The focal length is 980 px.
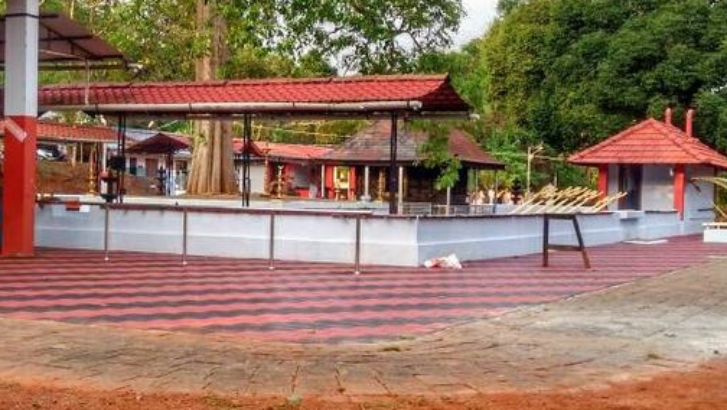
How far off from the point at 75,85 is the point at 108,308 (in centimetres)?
946

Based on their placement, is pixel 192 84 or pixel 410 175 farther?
pixel 410 175

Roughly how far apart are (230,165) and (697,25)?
19.6 metres

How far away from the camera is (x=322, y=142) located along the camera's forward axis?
186 feet

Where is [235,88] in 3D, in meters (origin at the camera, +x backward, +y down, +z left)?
(-16.07, -1.91, 2.10)

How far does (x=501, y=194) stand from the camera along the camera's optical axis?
1275 inches

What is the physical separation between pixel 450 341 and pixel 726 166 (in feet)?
82.7

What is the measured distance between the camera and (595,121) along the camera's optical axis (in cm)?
3468

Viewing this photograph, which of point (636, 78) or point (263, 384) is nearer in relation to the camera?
point (263, 384)

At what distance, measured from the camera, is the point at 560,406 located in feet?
19.0

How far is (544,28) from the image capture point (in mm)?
36215

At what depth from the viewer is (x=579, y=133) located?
3530 centimetres

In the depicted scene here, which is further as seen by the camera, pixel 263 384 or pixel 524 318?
pixel 524 318

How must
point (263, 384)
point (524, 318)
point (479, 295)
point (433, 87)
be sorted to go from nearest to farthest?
point (263, 384), point (524, 318), point (479, 295), point (433, 87)

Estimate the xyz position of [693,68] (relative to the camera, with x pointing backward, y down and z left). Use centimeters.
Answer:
(-3350, -465, -1125)

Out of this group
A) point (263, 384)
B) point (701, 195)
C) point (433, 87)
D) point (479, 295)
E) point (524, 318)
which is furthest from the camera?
point (701, 195)

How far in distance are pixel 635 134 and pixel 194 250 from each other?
18.5m

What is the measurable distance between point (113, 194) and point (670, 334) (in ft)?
40.8

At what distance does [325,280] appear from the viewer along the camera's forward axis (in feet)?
41.2

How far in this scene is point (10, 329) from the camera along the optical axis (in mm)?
7923

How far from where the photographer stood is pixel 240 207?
16.7 metres

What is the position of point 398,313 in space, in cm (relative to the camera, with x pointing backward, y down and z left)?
(-956, 107, -35)

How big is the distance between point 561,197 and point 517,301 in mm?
13853
